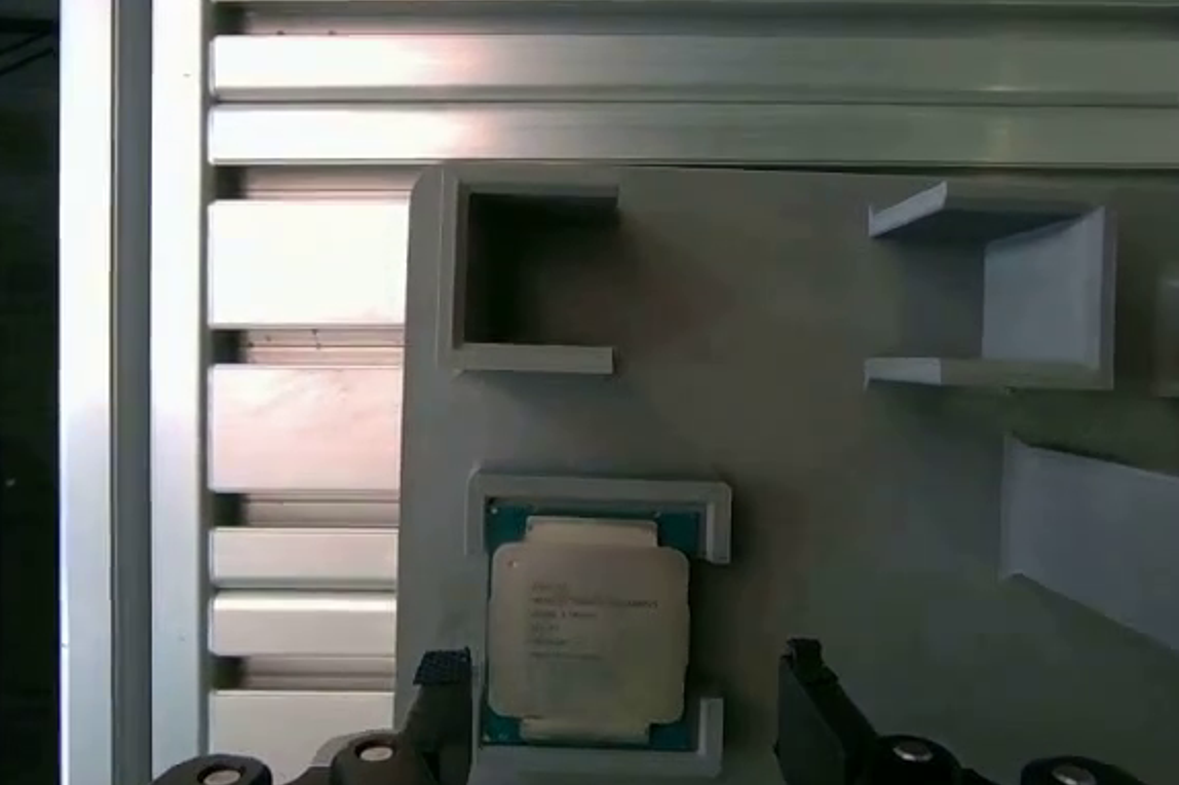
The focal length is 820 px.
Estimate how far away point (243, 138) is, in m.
0.197
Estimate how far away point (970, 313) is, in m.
0.189
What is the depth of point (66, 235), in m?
0.196
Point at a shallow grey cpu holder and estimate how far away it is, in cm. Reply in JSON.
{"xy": [1005, 301], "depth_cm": 18.0}
